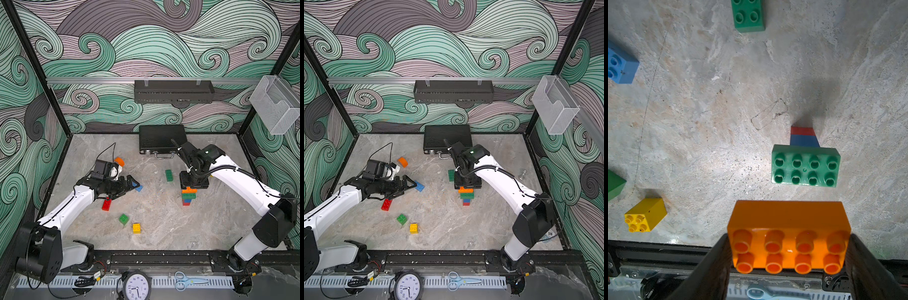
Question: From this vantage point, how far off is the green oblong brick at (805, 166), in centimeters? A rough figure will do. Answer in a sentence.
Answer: Measured from the camera, the green oblong brick at (805, 166) is 15 cm away.

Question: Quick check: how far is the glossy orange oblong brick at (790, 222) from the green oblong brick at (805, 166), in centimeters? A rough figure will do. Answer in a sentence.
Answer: The estimated distance from the green oblong brick at (805, 166) to the glossy orange oblong brick at (790, 222) is 7 cm.

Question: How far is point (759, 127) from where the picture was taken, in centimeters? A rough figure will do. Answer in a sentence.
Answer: Point (759, 127) appears at a camera distance of 25 cm.

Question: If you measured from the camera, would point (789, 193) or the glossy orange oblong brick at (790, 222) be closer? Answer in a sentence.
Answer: Comparing point (789, 193) with the glossy orange oblong brick at (790, 222), the nearer to the camera is the glossy orange oblong brick at (790, 222).

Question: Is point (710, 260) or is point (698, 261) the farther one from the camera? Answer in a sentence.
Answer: Given point (710, 260) and point (698, 261), the farther one from the lens is point (698, 261).

